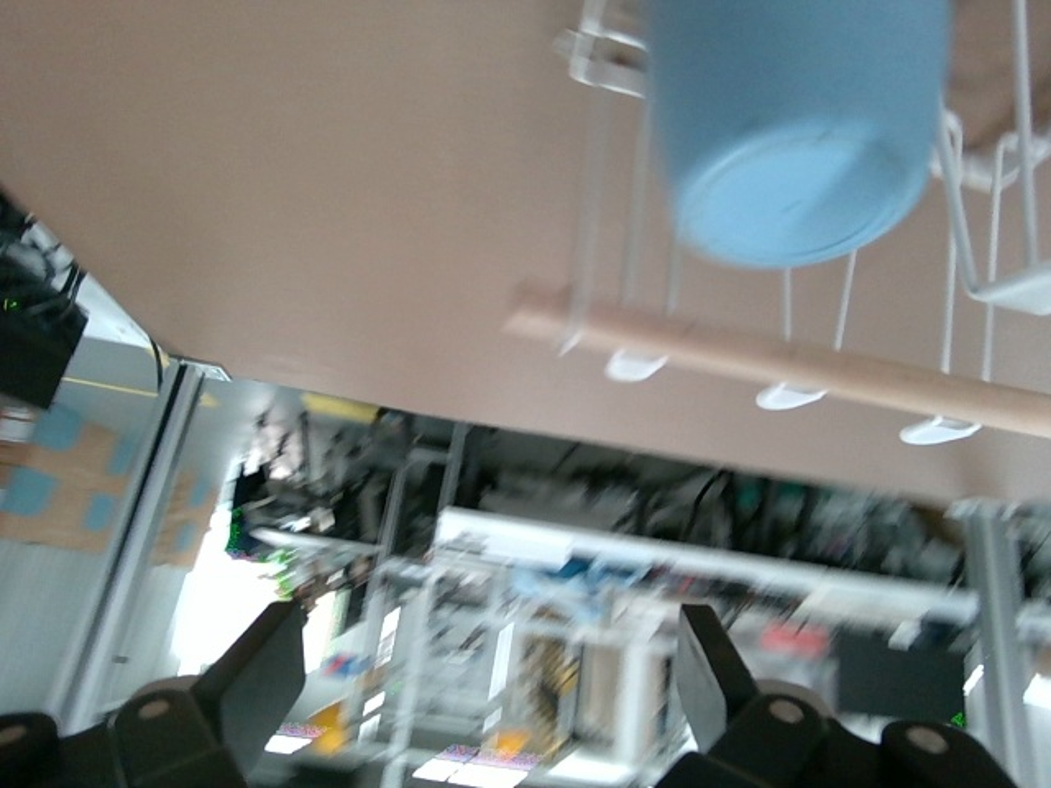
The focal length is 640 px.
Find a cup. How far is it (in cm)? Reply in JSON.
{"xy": [800, 123], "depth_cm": 11.7}
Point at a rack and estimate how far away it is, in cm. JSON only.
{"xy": [771, 366], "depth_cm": 18.7}
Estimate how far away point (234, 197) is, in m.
0.455
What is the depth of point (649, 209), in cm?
40.3
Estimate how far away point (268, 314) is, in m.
0.639
